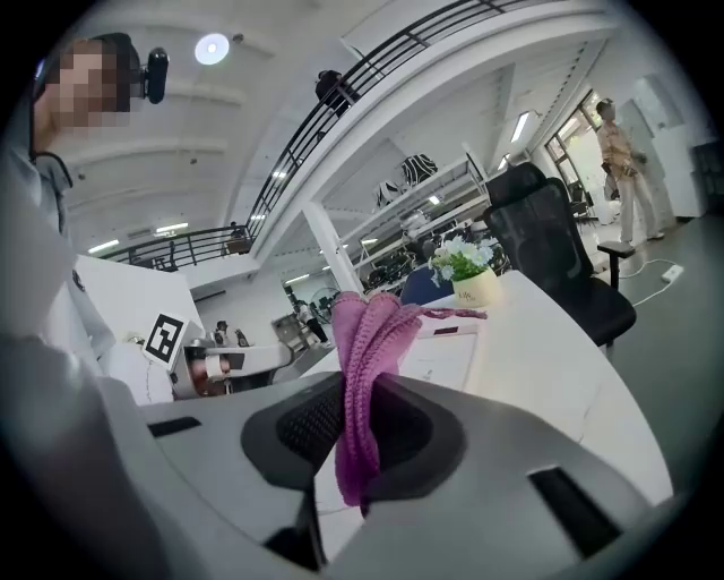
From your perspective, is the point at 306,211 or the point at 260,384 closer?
the point at 260,384

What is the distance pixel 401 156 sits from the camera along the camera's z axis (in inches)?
100.38

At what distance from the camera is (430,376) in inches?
7.13

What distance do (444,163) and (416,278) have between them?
11.168ft

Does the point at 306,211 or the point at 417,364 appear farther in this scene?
the point at 306,211

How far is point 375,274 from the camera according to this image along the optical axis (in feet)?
7.914

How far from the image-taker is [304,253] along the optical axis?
499.8 cm

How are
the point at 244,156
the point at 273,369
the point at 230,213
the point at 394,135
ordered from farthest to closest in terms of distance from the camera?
the point at 230,213
the point at 244,156
the point at 394,135
the point at 273,369

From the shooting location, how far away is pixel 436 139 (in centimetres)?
216.2

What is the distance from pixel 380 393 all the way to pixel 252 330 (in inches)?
200.42

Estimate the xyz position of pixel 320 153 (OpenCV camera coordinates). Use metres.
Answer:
(-0.503, -1.739, 1.860)

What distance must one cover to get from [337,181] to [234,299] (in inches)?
157.26

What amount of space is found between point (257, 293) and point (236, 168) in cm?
358.7

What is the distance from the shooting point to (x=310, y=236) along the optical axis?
4120mm

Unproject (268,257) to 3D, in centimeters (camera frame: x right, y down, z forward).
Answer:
(-207.0, -67.6, 360.4)

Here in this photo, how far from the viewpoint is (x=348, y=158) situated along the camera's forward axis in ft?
5.899

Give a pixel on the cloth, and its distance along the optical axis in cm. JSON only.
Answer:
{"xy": [369, 361], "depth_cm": 9.0}

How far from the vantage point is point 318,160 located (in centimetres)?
193.3
